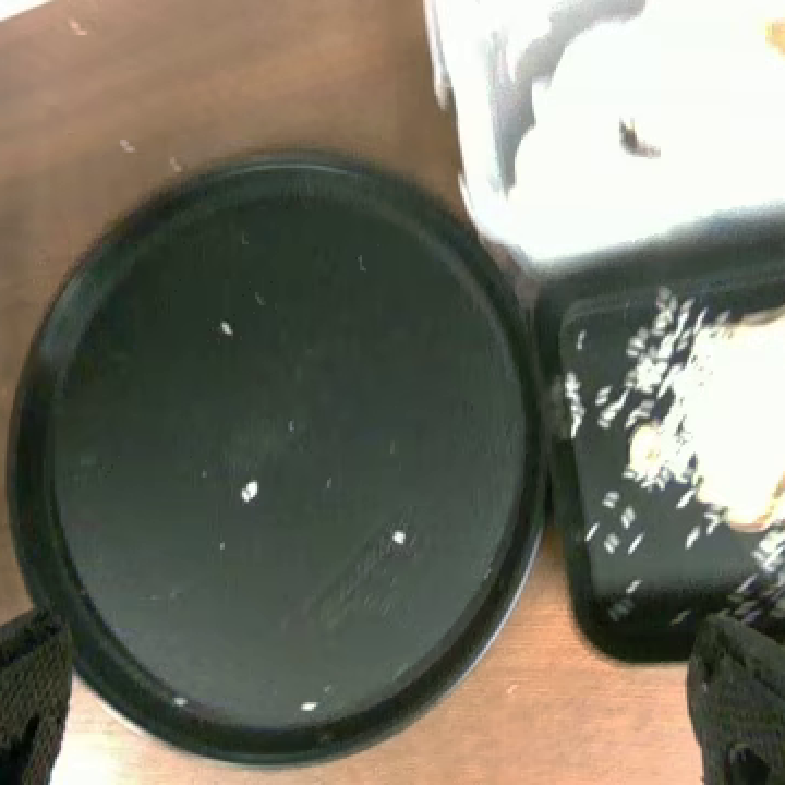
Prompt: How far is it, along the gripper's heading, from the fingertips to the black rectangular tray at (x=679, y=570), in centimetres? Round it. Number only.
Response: 21

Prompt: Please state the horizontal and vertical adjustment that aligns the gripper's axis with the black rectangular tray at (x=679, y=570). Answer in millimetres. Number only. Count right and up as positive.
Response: [149, -154]

